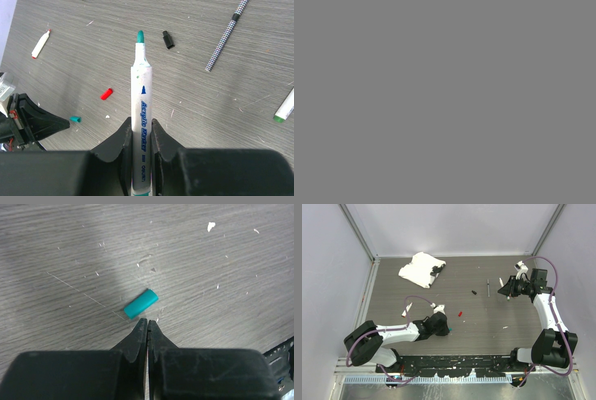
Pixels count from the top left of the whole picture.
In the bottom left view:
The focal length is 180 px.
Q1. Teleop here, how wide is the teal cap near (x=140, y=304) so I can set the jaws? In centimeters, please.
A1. 1.2

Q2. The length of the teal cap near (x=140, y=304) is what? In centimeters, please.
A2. 3.1

